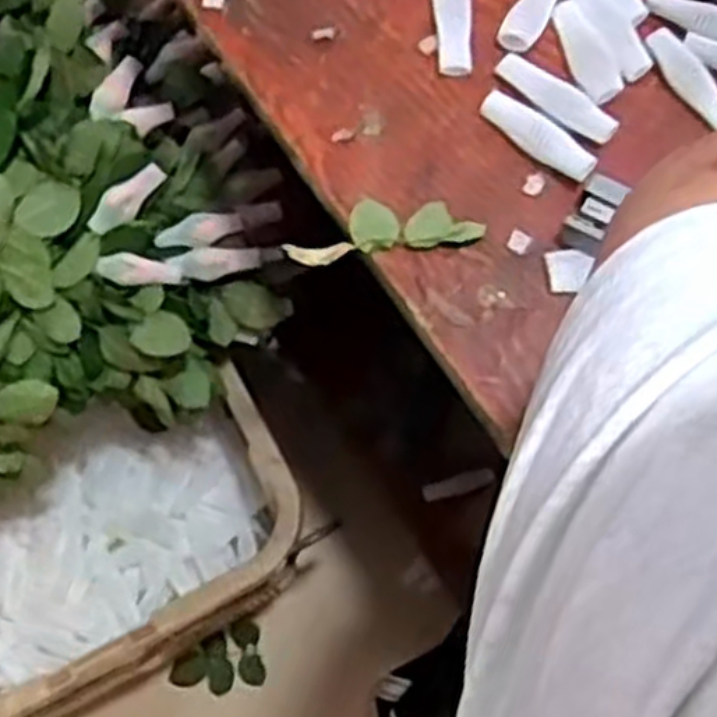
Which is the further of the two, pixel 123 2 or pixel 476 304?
pixel 123 2

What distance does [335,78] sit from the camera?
2.383 feet

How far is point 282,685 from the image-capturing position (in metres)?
1.404

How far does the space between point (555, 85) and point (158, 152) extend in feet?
1.509

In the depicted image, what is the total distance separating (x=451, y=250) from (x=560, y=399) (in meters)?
0.450

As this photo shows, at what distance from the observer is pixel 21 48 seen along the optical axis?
3.428 ft

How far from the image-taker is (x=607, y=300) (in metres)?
0.249

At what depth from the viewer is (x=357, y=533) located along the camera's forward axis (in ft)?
4.891

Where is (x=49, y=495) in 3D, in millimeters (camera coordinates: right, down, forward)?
(-395, 175, 1370)

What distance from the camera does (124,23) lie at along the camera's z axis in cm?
108.9

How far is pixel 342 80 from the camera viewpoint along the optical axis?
72.7 cm

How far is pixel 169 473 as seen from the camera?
1365 millimetres

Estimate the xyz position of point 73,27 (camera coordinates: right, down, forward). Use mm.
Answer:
(-294, -342, 1077)

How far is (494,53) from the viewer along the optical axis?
0.739 metres

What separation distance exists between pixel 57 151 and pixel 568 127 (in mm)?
540

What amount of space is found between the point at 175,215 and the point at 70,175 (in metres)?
0.104

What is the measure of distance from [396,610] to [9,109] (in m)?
0.826

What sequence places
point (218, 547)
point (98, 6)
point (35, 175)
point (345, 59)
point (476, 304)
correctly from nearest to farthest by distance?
point (476, 304)
point (345, 59)
point (35, 175)
point (98, 6)
point (218, 547)

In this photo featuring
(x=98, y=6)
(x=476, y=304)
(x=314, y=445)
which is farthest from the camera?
(x=314, y=445)

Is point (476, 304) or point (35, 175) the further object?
point (35, 175)

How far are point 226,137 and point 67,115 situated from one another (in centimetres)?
15.5

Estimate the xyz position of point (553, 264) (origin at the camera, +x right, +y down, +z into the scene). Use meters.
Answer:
(0.125, -0.061, 0.664)

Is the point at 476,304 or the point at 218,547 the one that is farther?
the point at 218,547
